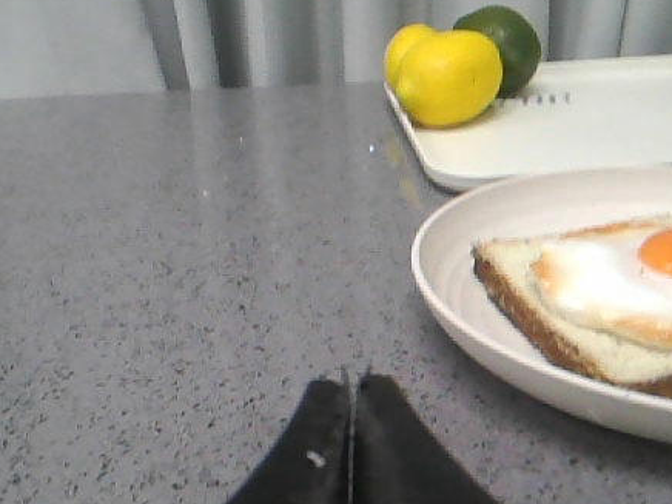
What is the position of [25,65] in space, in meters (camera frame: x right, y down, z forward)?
(-0.278, -0.167, 0.686)

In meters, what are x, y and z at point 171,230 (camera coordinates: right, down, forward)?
(-0.086, -0.011, 0.400)

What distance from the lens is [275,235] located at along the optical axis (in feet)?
1.273

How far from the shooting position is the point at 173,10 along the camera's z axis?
685 millimetres

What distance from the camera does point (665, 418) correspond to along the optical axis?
0.203 meters

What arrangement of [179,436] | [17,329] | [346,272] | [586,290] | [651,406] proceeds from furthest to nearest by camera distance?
1. [346,272]
2. [17,329]
3. [586,290]
4. [179,436]
5. [651,406]

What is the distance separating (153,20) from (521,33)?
32.9 cm

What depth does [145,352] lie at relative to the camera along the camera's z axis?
0.957 ft

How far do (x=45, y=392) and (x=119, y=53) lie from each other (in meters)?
0.480

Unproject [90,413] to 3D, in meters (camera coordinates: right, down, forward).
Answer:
(-0.083, 0.055, 0.258)

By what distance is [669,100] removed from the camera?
1.863ft

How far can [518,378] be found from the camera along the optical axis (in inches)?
9.06

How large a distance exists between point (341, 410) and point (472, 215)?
0.805ft

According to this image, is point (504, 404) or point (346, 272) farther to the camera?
point (346, 272)

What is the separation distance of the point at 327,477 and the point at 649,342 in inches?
7.27

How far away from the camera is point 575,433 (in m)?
0.236

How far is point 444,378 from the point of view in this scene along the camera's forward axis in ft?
0.872

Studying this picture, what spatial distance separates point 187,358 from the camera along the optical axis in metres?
0.285

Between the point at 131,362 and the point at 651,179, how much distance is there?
9.93 inches

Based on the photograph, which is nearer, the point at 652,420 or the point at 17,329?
the point at 652,420

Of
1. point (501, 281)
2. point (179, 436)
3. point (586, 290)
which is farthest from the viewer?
point (501, 281)

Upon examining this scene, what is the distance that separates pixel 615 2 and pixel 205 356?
570 millimetres

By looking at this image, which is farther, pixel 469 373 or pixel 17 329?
pixel 17 329
